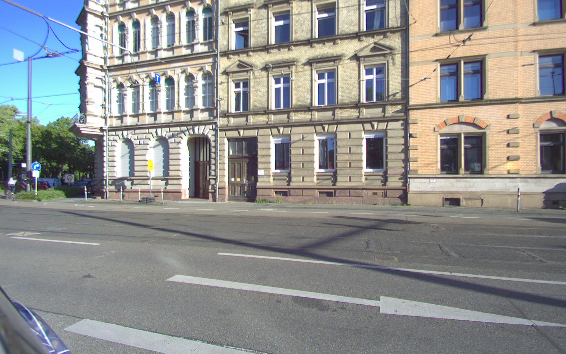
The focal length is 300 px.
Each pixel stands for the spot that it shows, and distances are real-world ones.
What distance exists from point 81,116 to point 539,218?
84.3 ft

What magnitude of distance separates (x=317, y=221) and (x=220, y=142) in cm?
1008

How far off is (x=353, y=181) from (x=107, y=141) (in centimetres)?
1724

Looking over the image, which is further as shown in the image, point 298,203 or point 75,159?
point 75,159

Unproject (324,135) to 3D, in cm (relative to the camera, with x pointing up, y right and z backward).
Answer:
(232, 235, -1709)

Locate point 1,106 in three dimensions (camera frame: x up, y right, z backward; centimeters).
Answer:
(1516, -6251, -6529)

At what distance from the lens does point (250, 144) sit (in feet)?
71.0

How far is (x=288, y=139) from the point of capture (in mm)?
17685

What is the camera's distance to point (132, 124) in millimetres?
20773

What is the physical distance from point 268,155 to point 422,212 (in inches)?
342

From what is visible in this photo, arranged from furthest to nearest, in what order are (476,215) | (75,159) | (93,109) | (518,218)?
(75,159)
(93,109)
(476,215)
(518,218)

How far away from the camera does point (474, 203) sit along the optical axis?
14.6m

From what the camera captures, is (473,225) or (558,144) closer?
(473,225)

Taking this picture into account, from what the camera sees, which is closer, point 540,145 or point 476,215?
point 476,215

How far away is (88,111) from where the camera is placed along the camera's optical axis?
815 inches

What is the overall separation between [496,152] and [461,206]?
2.95 metres

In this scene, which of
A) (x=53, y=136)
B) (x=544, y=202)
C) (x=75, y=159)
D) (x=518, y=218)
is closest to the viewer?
(x=518, y=218)

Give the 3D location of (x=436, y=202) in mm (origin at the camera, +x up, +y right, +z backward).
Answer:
(-1223, 7572, -15016)

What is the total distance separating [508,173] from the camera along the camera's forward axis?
14.2m

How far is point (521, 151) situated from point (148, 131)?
21.2 meters

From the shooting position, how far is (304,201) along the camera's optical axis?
17034mm

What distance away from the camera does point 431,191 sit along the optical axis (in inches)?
596

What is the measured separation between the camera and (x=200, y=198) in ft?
65.0
